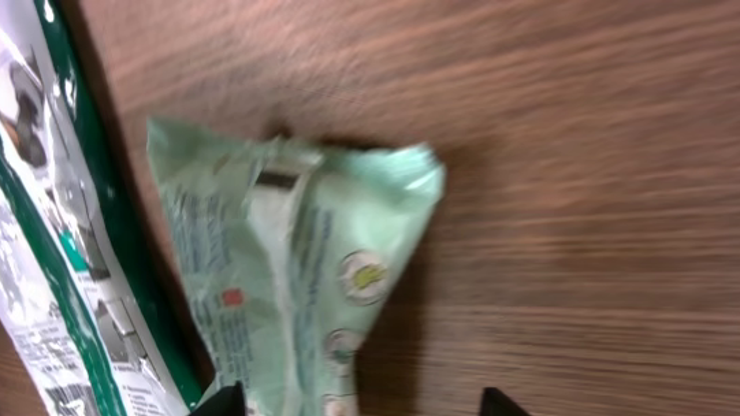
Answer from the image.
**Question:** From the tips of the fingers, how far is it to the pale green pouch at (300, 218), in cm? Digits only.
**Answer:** 4.4

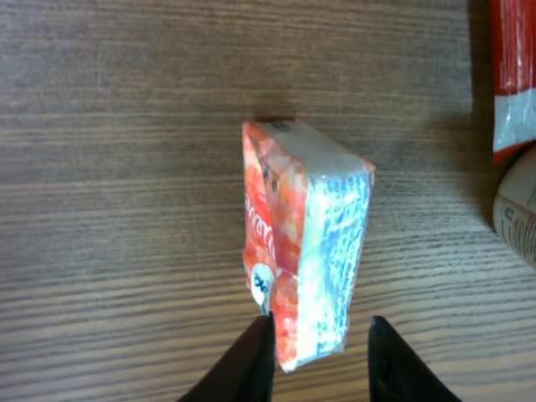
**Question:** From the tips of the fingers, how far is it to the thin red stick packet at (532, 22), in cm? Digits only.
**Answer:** 12.9

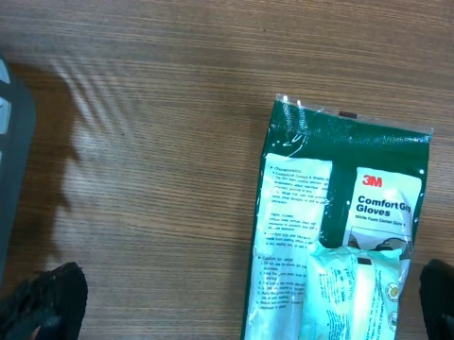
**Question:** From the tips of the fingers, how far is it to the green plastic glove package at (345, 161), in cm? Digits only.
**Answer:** 15.9

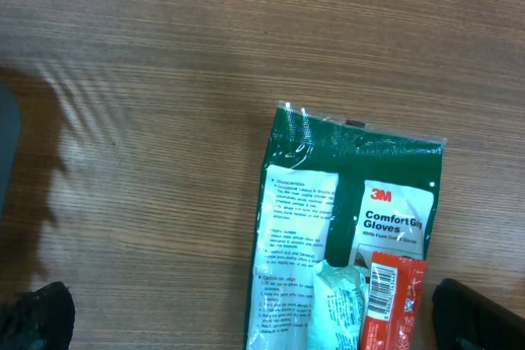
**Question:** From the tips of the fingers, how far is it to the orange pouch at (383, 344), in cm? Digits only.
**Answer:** 14.1

